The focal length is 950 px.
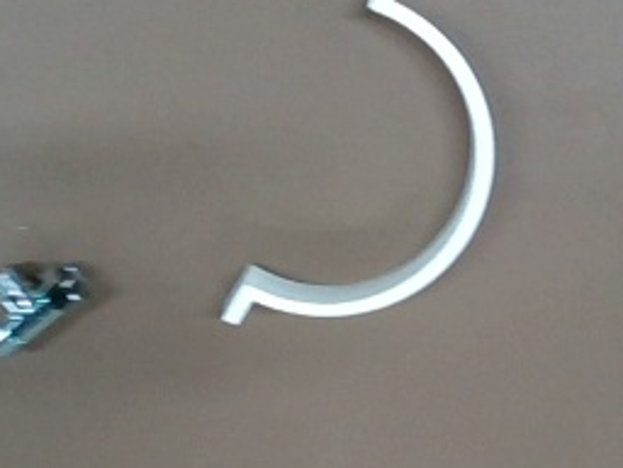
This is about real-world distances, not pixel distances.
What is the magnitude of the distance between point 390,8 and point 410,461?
0.243 metres

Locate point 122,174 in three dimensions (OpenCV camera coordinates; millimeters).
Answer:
(-95, -30, 480)

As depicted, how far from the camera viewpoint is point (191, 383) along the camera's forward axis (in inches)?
20.00

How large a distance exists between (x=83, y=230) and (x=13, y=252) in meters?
0.040

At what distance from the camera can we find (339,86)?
18.25 inches

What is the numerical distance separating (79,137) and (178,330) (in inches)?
4.40

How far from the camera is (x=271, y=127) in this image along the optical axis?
47.0cm

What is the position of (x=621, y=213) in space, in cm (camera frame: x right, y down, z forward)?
(15.7, -1.0, 47.4)

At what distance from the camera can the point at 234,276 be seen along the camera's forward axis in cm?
49.1

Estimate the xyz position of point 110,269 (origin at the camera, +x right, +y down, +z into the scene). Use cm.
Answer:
(-10.4, 1.9, 49.3)

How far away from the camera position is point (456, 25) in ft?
1.489

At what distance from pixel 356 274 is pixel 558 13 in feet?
0.533

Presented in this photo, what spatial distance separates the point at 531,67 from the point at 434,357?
0.158m

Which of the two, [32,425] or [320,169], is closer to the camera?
[320,169]

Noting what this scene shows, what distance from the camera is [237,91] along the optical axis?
18.37 inches

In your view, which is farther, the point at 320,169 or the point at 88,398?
the point at 88,398

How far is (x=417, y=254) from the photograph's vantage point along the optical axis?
48.3cm

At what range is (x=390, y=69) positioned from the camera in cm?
46.0

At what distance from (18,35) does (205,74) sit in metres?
0.093

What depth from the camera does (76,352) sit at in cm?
50.6
